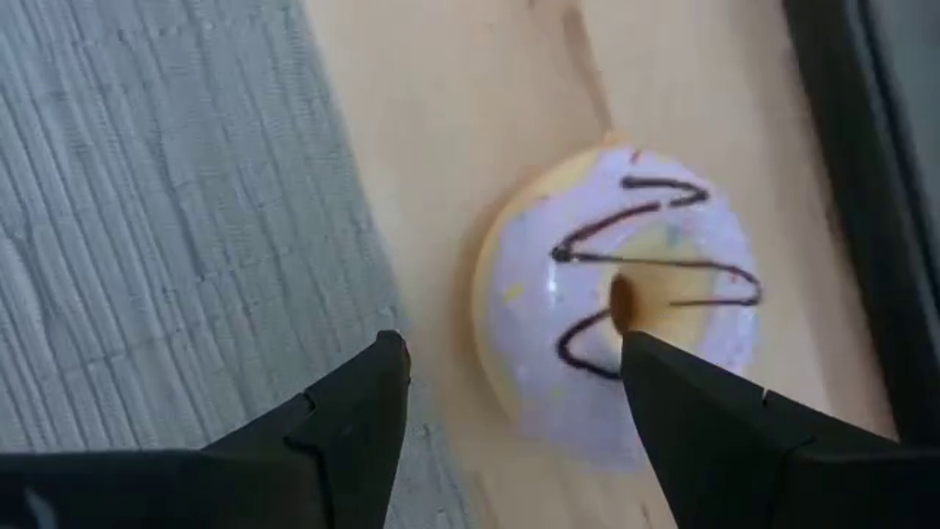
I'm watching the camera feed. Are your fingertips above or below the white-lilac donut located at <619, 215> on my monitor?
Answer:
Below.
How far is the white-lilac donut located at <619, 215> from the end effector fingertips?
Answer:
About 1.7 inches.
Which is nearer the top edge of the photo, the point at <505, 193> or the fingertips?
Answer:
The point at <505, 193>.
